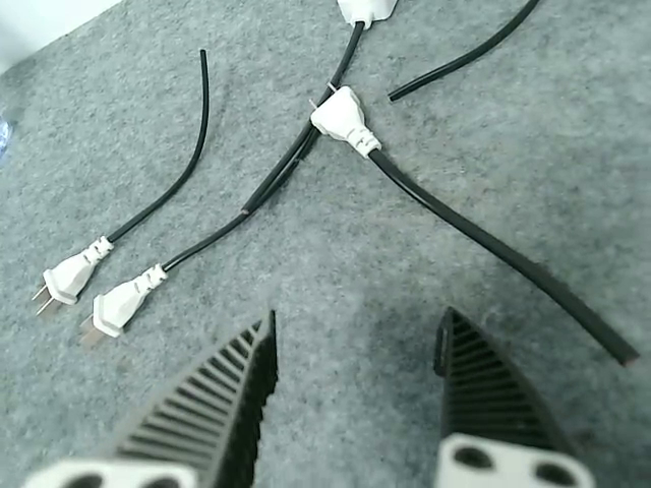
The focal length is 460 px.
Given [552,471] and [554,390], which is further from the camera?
[554,390]

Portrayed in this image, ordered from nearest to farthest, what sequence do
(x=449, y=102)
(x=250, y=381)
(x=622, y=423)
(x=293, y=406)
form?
(x=250, y=381) → (x=622, y=423) → (x=293, y=406) → (x=449, y=102)

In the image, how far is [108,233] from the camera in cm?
25.8

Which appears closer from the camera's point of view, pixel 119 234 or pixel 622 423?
pixel 622 423

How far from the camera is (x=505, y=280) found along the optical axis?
0.168 meters

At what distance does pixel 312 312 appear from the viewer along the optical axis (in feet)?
0.623

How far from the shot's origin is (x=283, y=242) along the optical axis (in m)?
0.211

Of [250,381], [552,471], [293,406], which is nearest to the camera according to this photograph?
[552,471]

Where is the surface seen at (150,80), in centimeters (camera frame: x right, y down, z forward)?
(-11.6, -11.0, 30.8)

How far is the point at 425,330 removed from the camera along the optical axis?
0.170 meters

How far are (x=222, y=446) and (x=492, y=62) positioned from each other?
0.201 metres

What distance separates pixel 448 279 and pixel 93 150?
0.243 m

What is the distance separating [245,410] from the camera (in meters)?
0.090

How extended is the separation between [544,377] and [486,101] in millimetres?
119

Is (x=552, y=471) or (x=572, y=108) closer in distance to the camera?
(x=552, y=471)

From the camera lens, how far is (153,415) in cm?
8.7

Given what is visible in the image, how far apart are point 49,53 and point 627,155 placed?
0.417m

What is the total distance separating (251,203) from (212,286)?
43mm

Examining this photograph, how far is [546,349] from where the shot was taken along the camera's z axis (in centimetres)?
15.4

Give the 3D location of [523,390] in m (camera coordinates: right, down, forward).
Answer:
(0.039, 0.028, 0.089)

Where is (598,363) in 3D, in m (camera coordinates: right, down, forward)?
(0.087, 0.037, 0.147)

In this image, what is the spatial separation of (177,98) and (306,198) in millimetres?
131

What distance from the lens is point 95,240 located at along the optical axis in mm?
259
